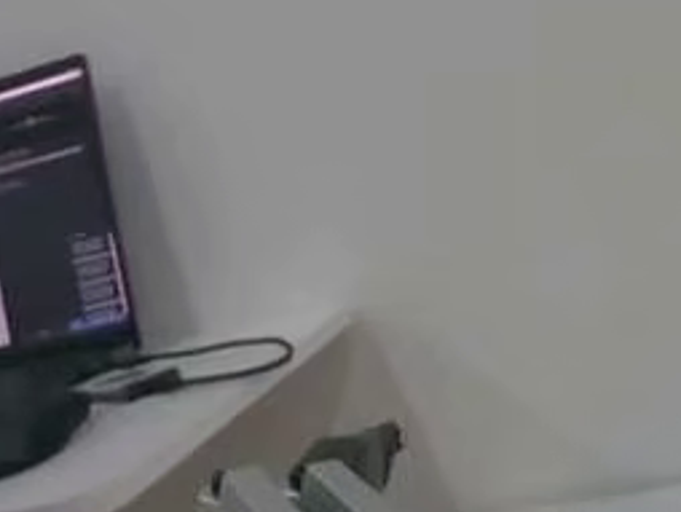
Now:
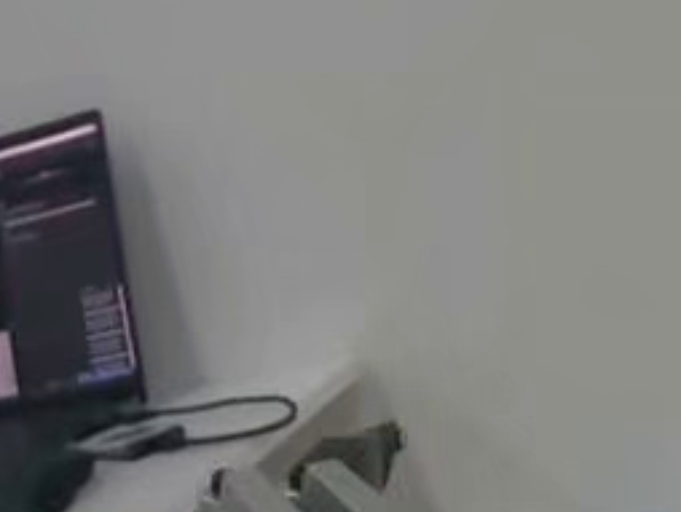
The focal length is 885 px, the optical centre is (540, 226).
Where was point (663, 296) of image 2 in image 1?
[658, 237]
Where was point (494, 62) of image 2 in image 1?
[486, 3]
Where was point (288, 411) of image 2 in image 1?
[284, 352]
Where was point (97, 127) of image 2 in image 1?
[82, 72]
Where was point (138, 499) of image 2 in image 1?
[135, 438]
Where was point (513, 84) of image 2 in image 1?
[506, 24]
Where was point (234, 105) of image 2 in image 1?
[222, 49]
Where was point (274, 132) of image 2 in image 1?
[264, 76]
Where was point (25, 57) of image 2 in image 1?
[7, 2]
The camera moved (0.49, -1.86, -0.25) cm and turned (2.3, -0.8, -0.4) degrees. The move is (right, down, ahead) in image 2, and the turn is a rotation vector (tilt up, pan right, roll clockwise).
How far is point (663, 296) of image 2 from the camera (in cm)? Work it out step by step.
In image 1: (658, 237)
Lens distortion: small
With the camera's turn undone = (658, 237) rotated by (-2.3, 0.8, 0.4) degrees = (671, 273)
Shift in y = 273 - 296 = -23 px
Pixels from centre = 273 - 226 = 47 px
Depth = (focal length * move down - pixels from centre * move ahead) / shift = (885 * (-1.86) - 47 * (-0.25)) / (-23) = (-1646.1 - (-11.75)) / (-23) = -1634.35 / (-23) = 71.1 cm
